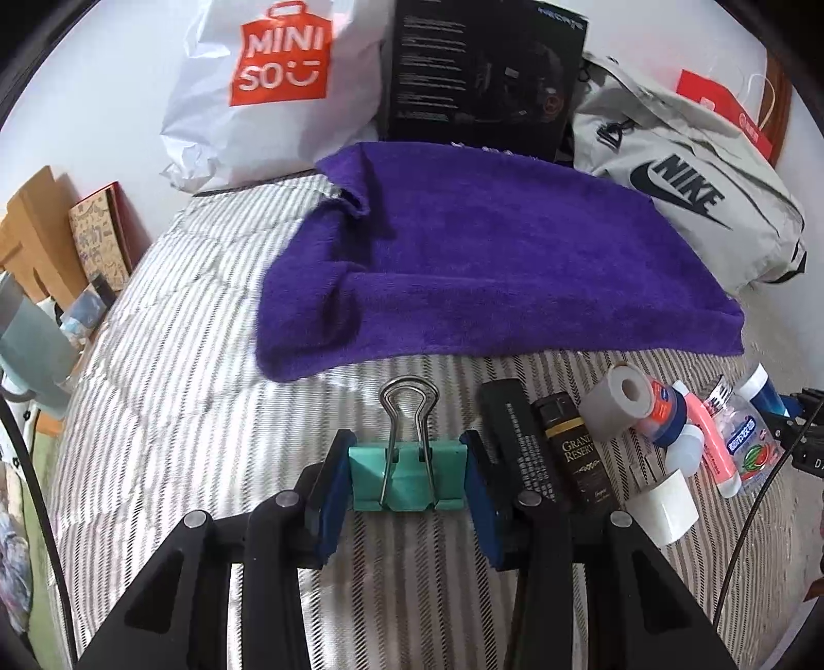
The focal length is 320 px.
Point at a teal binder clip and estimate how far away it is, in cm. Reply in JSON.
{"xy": [396, 475], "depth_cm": 10.4}
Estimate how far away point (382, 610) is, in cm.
8.9
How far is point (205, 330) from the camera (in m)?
0.158
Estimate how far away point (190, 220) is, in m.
0.230
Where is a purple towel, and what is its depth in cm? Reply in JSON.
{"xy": [442, 250], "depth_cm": 19.7}
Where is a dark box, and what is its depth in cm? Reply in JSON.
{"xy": [493, 103], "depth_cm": 25.1}
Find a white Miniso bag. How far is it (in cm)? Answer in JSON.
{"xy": [261, 112], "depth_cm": 19.0}
